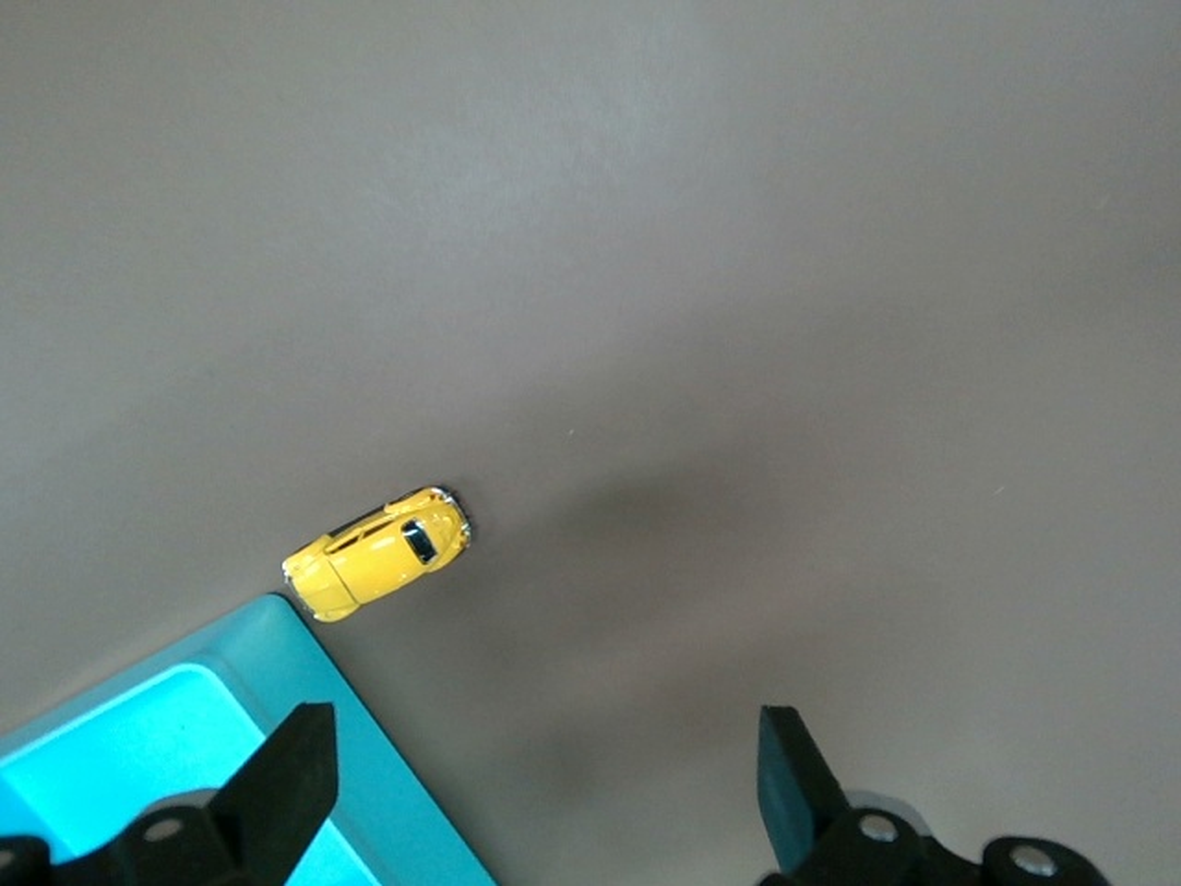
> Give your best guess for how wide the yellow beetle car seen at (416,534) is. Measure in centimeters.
4.6 cm
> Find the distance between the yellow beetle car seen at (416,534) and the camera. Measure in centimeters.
39.6 cm
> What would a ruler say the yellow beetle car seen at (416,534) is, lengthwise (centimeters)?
10.4 cm
